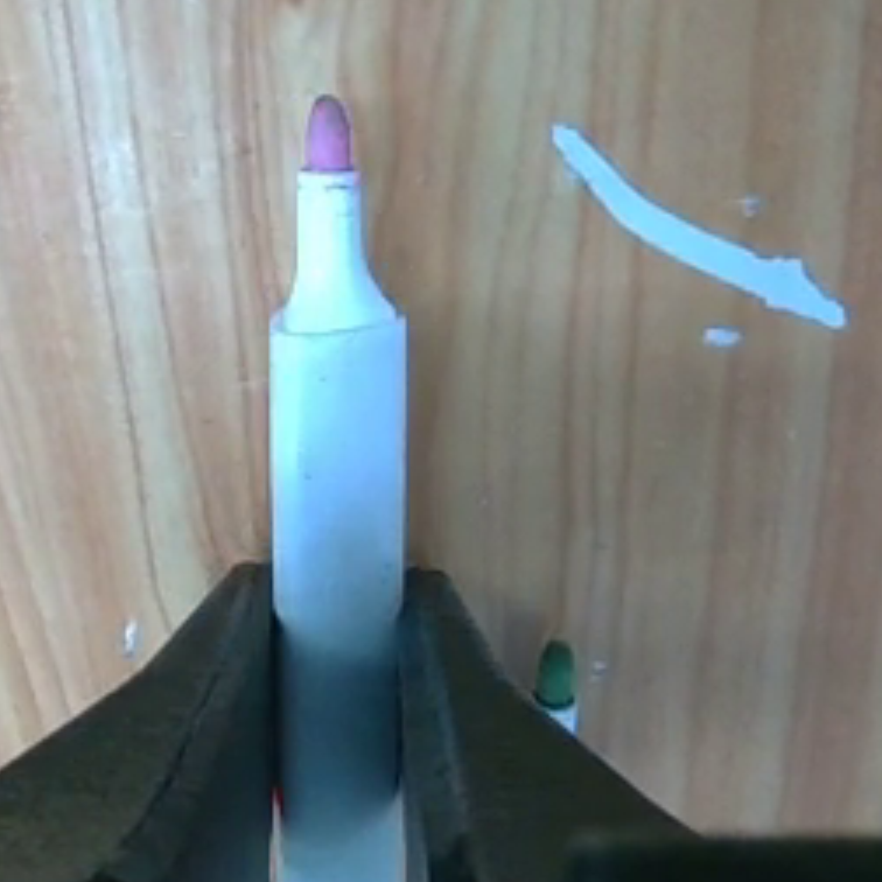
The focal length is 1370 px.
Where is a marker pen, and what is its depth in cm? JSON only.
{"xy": [334, 334], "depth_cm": 12.5}
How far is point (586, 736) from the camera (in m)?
0.158
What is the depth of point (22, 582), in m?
0.155
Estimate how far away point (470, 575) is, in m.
0.149
